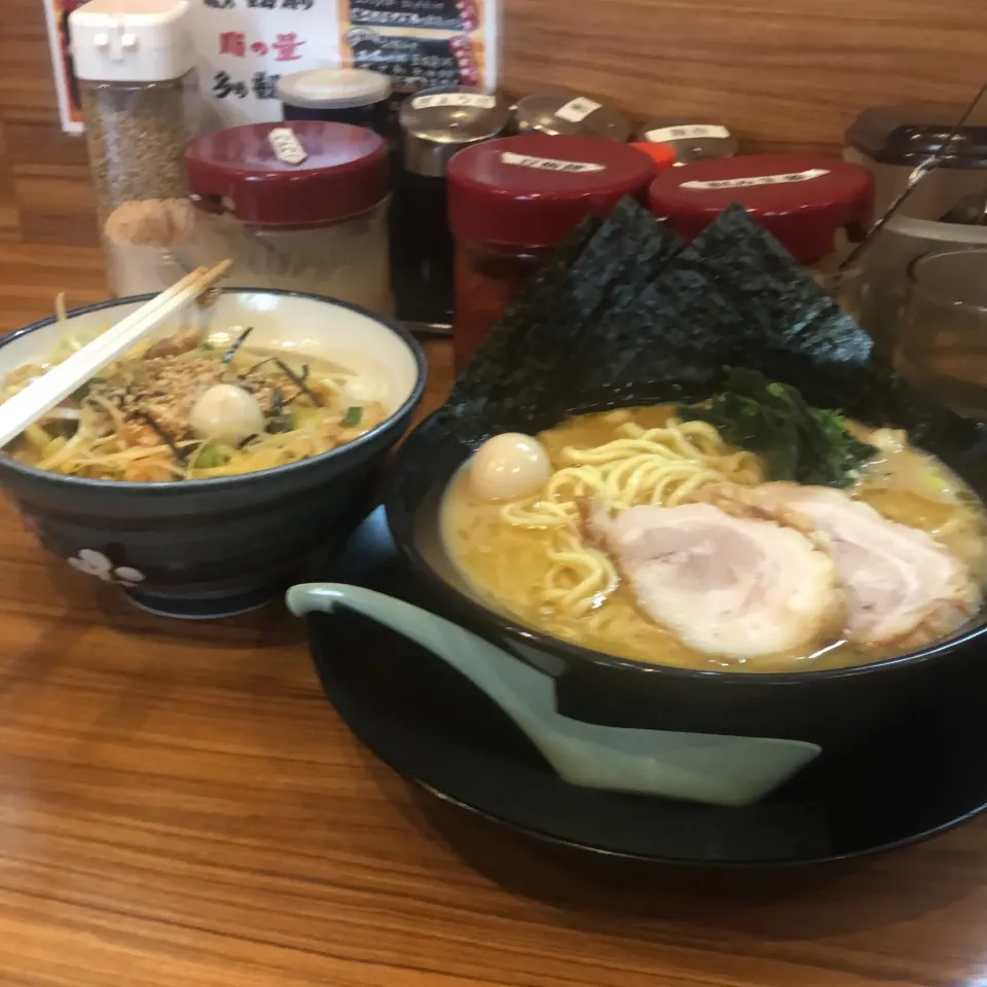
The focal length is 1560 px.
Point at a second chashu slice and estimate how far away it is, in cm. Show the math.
Pixel: (725, 578)
Endpoints: (589, 526), (842, 621)
Apparent size = sqrt((842 - 589)^2 + (621 - 526)^2) = 270 px
Actual size: about 9.0 cm
Depth = focal length * actual size / apparent size = 1560 * 9.0 / 270 = 52.0 cm
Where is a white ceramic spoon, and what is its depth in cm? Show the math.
Pixel: (567, 735)
Endpoints: (291, 591), (764, 793)
Apparent size = sqrt((764 - 291)^2 + (793 - 591)^2) = 514 px
Actual size: about 15.2 cm
Depth = focal length * actual size / apparent size = 1560 * 15.2 / 514 = 46.1 cm
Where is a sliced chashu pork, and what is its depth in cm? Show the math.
Pixel: (871, 561)
Endpoints: (717, 487), (961, 621)
Apparent size = sqrt((961 - 717)^2 + (621 - 487)^2) = 278 px
Actual size: about 9.3 cm
Depth = focal length * actual size / apparent size = 1560 * 9.3 / 278 = 52.2 cm
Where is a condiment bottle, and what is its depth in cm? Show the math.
Pixel: (427, 191)
Endpoints: (410, 319), (453, 86)
Apparent size = sqrt((453 - 410)^2 + (319 - 86)^2) = 237 px
Actual size: about 11.3 cm
Depth = focal length * actual size / apparent size = 1560 * 11.3 / 237 = 74.4 cm
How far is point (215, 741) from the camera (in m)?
0.526
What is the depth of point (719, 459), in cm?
59.2
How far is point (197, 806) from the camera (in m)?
0.501
